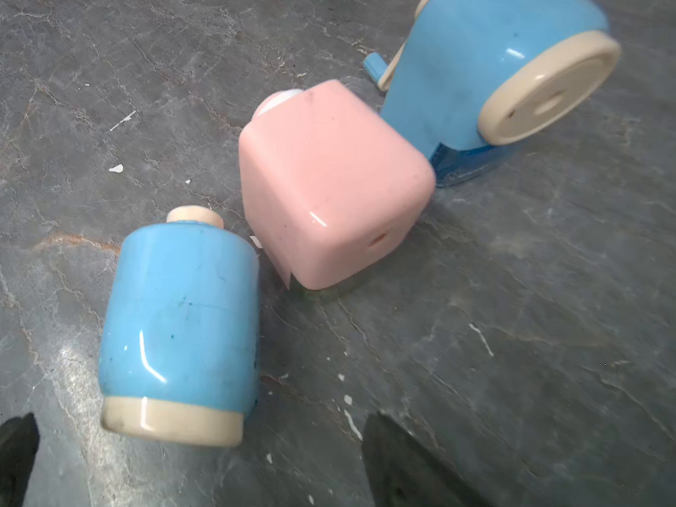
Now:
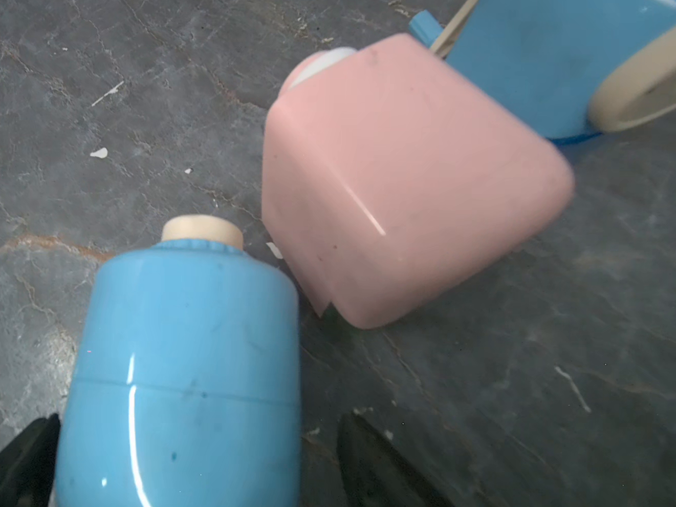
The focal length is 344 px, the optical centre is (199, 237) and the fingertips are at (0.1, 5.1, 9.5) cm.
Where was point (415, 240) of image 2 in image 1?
[328, 215]
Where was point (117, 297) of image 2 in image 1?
[135, 252]
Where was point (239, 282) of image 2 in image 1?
[214, 241]
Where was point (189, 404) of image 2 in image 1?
[181, 309]
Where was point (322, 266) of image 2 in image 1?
[282, 244]
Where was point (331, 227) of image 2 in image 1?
[282, 212]
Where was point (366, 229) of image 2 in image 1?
[299, 209]
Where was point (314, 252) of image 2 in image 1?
[276, 234]
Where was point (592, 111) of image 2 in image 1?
[481, 130]
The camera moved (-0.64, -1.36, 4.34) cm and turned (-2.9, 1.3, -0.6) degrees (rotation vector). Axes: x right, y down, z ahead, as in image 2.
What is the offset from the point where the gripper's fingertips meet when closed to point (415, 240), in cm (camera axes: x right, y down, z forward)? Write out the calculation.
In image 1: (328, 215)
Lens distortion: small
With the camera's turn undone = (328, 215) rotated by (2.9, -1.3, 0.6) degrees = (320, 199)
Disparity in x = 320 - 415 = -95 px
Pixels from centre = 320 - 199 = 121 px
Depth = (focal length * move right - pixels from centre * move ahead) / disparity = (344 * (-0.64) - 121 * 4.34) / (-95) = (-220.16 - 525.14) / (-95) = -745.3 / (-95) = 7.8 cm
Right of the camera = (x - centre x) * depth / focal length = (415 - 199) * 7.8 / 344 = 4.9 cm
Down from the camera = (y - centre y) * depth / focal length = (240 - 237) * 7.8 / 344 = 0.1 cm
Offset = (right, down, depth) - fingertips = (4.9, 0.1, 7.8) - (0.1, 5.1, 9.5) = (4.8, -5.0, -1.7) cm
If I closed now, would that point be between the fingertips? no
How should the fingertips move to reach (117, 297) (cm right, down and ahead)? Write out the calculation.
In image 1: (135, 252)
Lens distortion: small
With the camera's turn undone = (135, 252) rotated by (2.9, -1.3, 0.6) degrees = (127, 234)
Disparity in y = 234 - 297 = -63 px
Pixels from centre = 234 - 237 = -3 px
Depth = (focal length * move down - pixels from centre * move ahead) / disparity = (344 * (-1.36) - (-3) * 4.34) / (-63) = (-467.84 - (-13.02)) / (-63) = -454.82 / (-63) = 7.2 cm
Right of the camera = (x - centre x) * depth / focal length = (117 - 199) * 7.2 / 344 = -1.7 cm
Down from the camera = (y - centre y) * depth / focal length = (297 - 237) * 7.2 / 344 = 1.3 cm
Offset = (right, down, depth) - fingertips = (-1.7, 1.3, 7.2) - (0.1, 5.1, 9.5) = (-1.8, -3.8, -2.3) cm
If I closed now, would that point be between the fingertips? no
